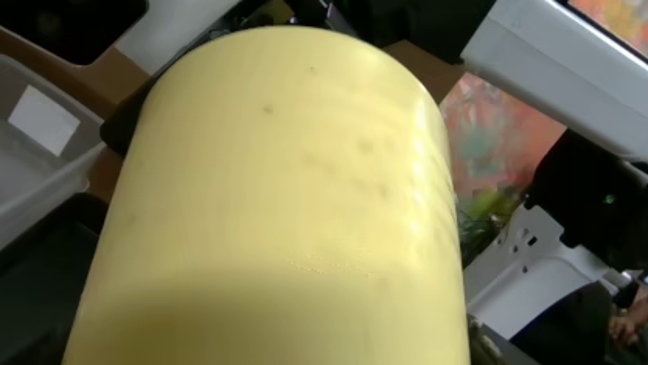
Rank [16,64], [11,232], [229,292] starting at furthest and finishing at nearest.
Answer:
[16,64] > [11,232] > [229,292]

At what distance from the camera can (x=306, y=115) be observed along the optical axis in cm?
7.8

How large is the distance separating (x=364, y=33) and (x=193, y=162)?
0.180 m

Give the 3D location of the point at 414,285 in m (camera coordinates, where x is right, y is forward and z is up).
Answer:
(0.012, 0.069, -0.014)

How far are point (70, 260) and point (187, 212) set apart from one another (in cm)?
54.6

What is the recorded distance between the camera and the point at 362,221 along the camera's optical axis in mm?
69

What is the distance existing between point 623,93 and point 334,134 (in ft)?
0.976

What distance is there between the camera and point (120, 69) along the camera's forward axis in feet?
2.891

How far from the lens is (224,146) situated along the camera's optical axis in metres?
0.074

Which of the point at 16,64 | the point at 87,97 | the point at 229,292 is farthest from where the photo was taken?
the point at 87,97

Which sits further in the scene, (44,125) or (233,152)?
(44,125)

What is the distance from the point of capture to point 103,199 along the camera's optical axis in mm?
659

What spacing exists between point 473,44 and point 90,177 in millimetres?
576

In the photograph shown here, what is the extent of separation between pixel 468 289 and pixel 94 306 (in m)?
0.391

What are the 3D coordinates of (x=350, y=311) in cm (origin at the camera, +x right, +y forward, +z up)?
(0.3, 6.2, -1.5)

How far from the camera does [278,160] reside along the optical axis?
0.235 ft

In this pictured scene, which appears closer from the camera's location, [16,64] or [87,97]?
[16,64]

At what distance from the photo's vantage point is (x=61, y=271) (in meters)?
0.519

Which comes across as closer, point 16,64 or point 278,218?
point 278,218

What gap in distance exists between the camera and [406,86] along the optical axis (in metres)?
0.092

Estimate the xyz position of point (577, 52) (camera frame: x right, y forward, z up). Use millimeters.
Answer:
(140, 292, 73)

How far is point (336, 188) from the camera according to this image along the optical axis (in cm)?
7.1

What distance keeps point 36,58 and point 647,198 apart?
93.9 centimetres
